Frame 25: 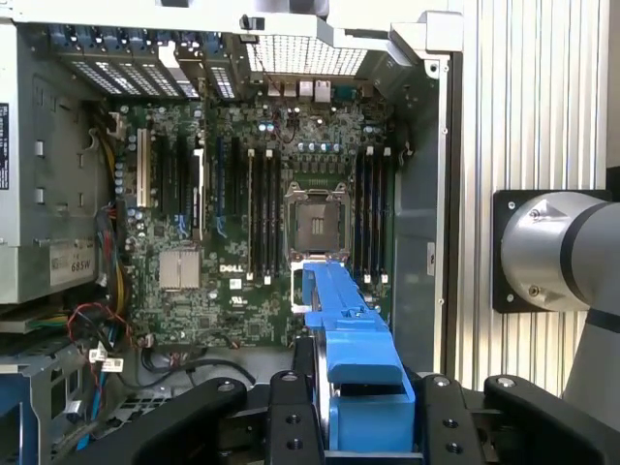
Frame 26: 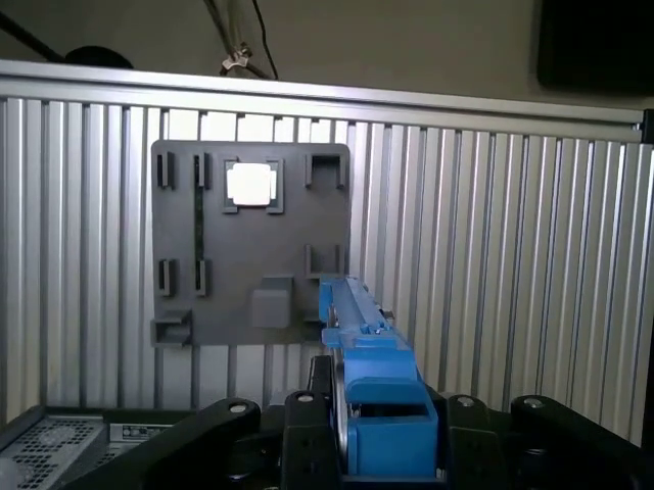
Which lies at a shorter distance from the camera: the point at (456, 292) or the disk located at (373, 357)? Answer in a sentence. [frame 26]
Comparing the point at (456, 292) with the disk located at (373, 357), the nearer to the camera is the disk located at (373, 357).
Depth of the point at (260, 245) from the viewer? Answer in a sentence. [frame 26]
The range from the camera to the point at (260, 245) is 42.9 centimetres.
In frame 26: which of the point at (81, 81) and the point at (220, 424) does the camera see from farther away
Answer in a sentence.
Looking at the point at (81, 81) and the point at (220, 424), the one further back is the point at (81, 81).
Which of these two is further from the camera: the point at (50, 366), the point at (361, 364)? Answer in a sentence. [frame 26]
Of the point at (50, 366) and the point at (361, 364), the one farther from the camera is the point at (50, 366).
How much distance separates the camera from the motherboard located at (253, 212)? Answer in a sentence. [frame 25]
By my estimate, the motherboard located at (253, 212) is 44.8 centimetres from the camera.
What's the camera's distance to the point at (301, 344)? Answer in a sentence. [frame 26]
Seen from the camera, the point at (301, 344) lies at a depth of 44.4 centimetres.
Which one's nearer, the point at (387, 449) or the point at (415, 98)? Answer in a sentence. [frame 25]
Of the point at (415, 98) and the point at (387, 449), the one nearer the lens is the point at (387, 449).
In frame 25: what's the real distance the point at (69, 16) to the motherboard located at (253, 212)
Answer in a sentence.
The distance separating the point at (69, 16) and the motherboard located at (253, 212) is roughly 24.2 centimetres.
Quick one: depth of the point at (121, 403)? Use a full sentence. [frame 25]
The camera's distance to the point at (121, 403) comes out to 43.6 centimetres.
